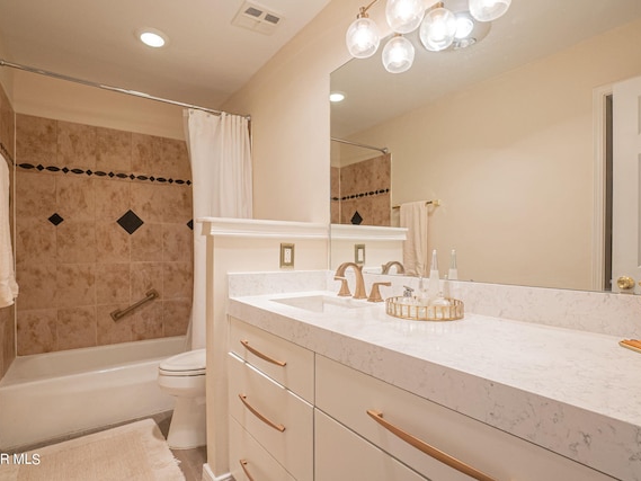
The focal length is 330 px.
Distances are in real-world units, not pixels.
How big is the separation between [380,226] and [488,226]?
0.53 metres

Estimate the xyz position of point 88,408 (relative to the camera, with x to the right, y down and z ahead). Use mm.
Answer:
(-1464, 1058, 2062)

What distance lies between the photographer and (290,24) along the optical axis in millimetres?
2018

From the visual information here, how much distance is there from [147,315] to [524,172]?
10.4 feet

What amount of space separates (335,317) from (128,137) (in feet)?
9.46

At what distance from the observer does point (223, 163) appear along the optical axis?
8.30 ft

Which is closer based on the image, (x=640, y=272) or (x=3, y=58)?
(x=640, y=272)

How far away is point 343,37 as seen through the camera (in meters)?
1.77

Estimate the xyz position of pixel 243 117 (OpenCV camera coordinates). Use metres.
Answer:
(-0.62, -0.99, 2.63)

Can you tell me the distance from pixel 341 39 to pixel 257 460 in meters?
2.04

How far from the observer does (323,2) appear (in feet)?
6.07

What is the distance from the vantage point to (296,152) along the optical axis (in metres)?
2.14

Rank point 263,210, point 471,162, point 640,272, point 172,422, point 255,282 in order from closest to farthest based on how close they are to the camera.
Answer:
point 640,272 < point 471,162 < point 255,282 < point 172,422 < point 263,210

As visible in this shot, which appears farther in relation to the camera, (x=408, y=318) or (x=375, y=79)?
(x=375, y=79)

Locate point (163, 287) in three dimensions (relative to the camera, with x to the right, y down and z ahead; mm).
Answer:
(-1503, 453, 3132)

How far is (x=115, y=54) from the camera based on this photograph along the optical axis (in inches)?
92.4

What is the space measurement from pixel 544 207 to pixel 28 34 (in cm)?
308

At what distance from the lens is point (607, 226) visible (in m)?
0.91

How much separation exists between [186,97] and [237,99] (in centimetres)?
52

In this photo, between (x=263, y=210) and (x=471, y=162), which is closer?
(x=471, y=162)

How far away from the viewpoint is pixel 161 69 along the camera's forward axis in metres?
2.54

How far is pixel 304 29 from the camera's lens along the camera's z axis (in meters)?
2.06

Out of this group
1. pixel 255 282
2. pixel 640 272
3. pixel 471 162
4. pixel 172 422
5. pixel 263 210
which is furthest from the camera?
pixel 263 210
